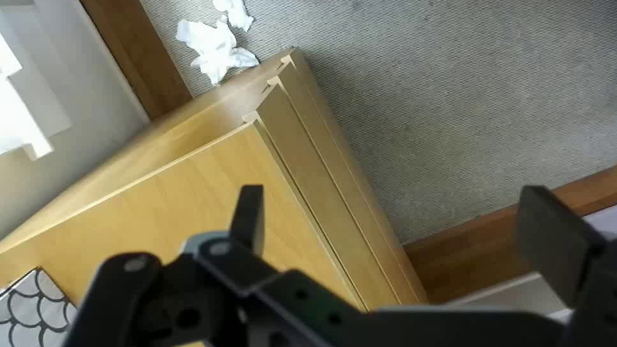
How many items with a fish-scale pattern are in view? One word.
One
Less than 0.7 metres from the camera: is that where the carpet at <462, 80> is? True or false?
False
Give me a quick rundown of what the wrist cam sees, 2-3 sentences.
The camera looks down on a light wooden piece of furniture standing on a carpeted floor, with brown wood trim along the walls. Some crumpled white tissue is lying on the floor by the furniture's corner. Black gripper parts cover the bottom of the view.
is pixel <70, 104> behind pixel <615, 192> depth-wise
True or false?
False
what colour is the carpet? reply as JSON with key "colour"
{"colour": "grey"}
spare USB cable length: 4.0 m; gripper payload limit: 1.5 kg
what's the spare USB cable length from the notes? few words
4.0 m
Which is the far one, pixel <495, 149> or pixel <528, 231>?
Pixel <495, 149>
Tell me the distance from the camera to pixel <369, 103>. A rough figure will do.
~1.3 metres
